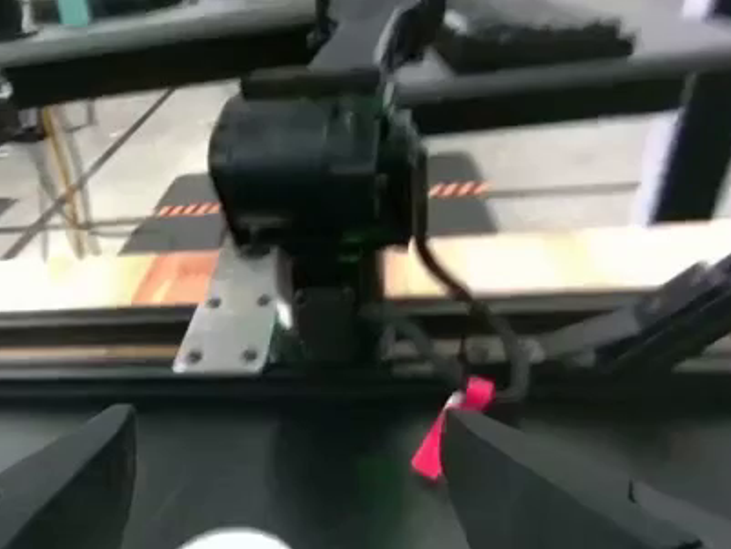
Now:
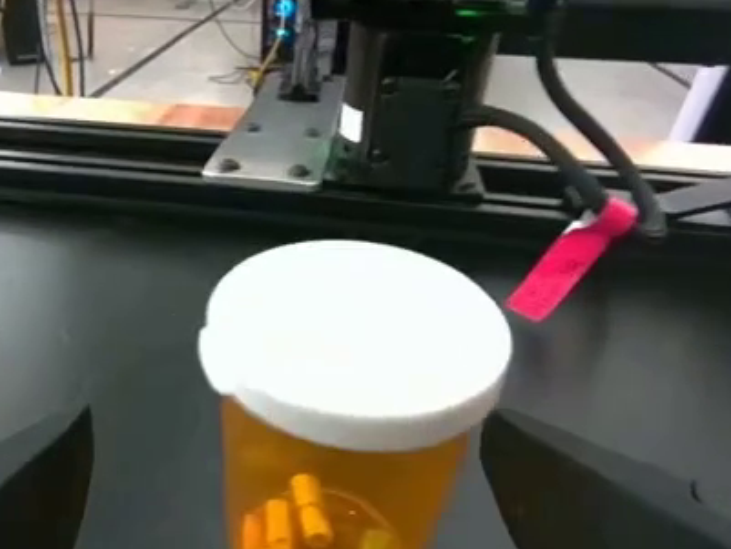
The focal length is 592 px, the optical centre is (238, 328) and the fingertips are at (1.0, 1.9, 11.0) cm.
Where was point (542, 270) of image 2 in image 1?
[432, 438]
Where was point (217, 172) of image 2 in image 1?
[185, 365]
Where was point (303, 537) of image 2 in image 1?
out of view
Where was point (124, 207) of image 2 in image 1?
[118, 395]
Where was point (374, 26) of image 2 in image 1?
[284, 249]
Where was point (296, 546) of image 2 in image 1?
out of view
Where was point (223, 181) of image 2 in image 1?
[189, 374]
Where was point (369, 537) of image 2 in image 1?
out of view
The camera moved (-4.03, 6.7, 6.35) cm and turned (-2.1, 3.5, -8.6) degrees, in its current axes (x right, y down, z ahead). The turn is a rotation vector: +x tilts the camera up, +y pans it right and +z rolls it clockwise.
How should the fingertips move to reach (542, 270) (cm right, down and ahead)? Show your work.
In image 1: (432, 438)
Lens distortion: small
With the camera's turn undone = (432, 438) rotated by (2.1, -3.5, 8.6) degrees = (375, 438)
Shift in y = 438 − 270 = 168 px
Pixels from centre = 438 − 328 = 110 px
Depth = (focal length × move down − pixels from centre × move ahead) ÷ shift = (592 × 6.7 − 110 × 6.35) ÷ 168 = (3966.4 − 698.5) ÷ 168 = 3267.9 ÷ 168 = 19.5 cm
Right of the camera = (x − centre x) × depth ÷ focal length = (542 − 238) × 19.5 ÷ 592 = 10.0 cm
Down from the camera = (y − centre y) × depth ÷ focal length = (270 − 328) × 19.5 ÷ 592 = -1.9 cm
Offset = (right, down, depth) − fingertips = (10.0, -1.9, 19.5) − (1.0, 1.9, 11.0) = (9.0, -3.8, 8.5) cm
Between the fingers? no
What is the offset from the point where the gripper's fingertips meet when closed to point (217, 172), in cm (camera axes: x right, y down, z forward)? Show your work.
In image 1: (185, 365)
Lens distortion: small
With the camera's turn undone = (185, 365) rotated by (2.1, -3.5, 8.6) degrees = (145, 332)
Shift in y = 332 − 172 = 160 px
Pixels from centre = 332 − 328 = 4 px
Depth = (focal length × move down − pixels from centre × move ahead) ÷ shift = (592 × 6.7 − 4 × 6.35) ÷ 160 = (3966.4 − 25.4) ÷ 160 = 3941 ÷ 160 = 24.6 cm
Right of the camera = (x − centre x) × depth ÷ focal length = (217 − 238) × 24.6 ÷ 592 = -0.9 cm
Down from the camera = (y − centre y) × depth ÷ focal length = (172 − 328) × 24.6 ÷ 592 = -6.5 cm
Offset = (right, down, depth) − fingertips = (-0.9, -6.5, 24.6) − (1.0, 1.9, 11.0) = (-1.9, -8.4, 13.6) cm
Between the fingers? no
